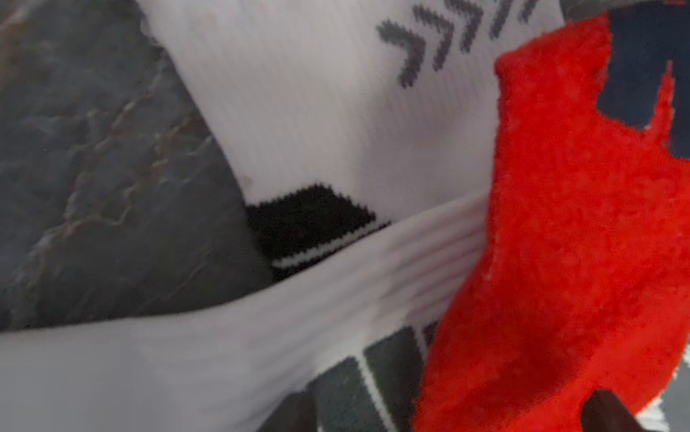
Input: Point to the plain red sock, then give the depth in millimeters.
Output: x=595, y=251, 89 mm
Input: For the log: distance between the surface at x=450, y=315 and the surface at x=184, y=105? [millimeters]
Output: Approx. 70 mm.
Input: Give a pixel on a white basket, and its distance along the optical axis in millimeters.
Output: This image doesn't seem to have a white basket in it.
